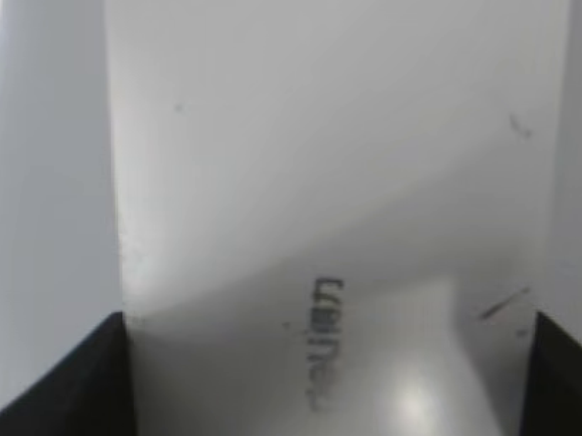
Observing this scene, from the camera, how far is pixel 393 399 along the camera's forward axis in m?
0.103

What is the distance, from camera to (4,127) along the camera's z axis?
126 mm

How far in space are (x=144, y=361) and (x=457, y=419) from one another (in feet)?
0.155

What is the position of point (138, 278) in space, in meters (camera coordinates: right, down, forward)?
(-0.021, 0.008, 0.099)

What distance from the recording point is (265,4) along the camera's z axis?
85 millimetres

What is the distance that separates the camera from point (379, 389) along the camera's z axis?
4.02 inches

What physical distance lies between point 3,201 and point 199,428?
0.058m

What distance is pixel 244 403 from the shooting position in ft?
0.344

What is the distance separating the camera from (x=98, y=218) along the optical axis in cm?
13.1

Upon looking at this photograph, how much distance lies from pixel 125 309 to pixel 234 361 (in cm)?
1.7

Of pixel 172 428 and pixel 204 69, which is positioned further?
pixel 172 428

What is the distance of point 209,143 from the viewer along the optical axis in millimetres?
91

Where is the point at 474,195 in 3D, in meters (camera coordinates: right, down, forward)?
(0.024, -0.003, 0.091)

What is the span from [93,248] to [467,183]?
2.93 inches

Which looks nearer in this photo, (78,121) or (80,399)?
(80,399)

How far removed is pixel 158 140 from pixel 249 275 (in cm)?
2.2

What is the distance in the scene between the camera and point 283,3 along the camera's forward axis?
0.278 ft

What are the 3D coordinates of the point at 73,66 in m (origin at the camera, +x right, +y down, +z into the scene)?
(-0.036, -0.025, 0.120)

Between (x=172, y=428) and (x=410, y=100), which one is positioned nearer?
(x=410, y=100)

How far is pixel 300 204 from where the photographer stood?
9.3 cm
